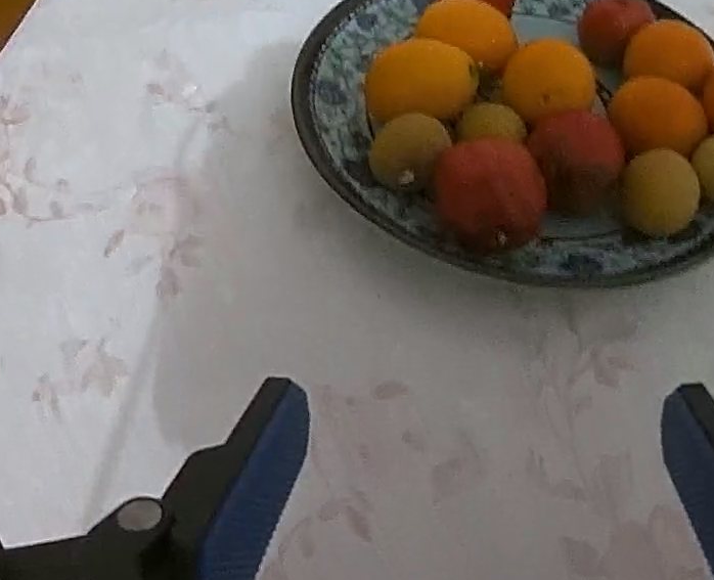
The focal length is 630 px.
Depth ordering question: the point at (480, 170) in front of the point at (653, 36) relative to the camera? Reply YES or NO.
YES
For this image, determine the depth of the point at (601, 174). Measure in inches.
6.5 inches
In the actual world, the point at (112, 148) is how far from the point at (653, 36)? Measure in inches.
8.1 inches
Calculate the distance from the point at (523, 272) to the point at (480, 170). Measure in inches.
1.2 inches
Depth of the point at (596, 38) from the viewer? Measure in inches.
8.5 inches
